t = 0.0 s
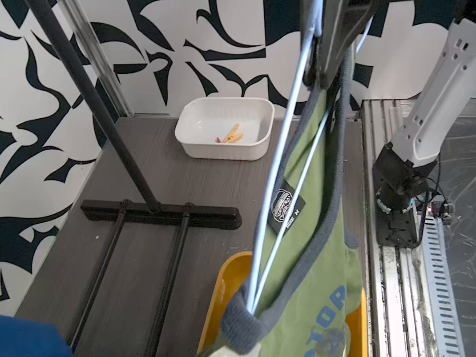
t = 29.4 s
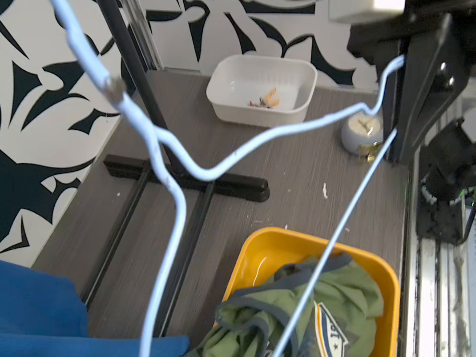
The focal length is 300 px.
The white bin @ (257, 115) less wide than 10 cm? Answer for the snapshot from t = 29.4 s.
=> no
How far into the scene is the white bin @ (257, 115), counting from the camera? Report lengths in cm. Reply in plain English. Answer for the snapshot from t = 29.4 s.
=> Roughly 67.4 cm.
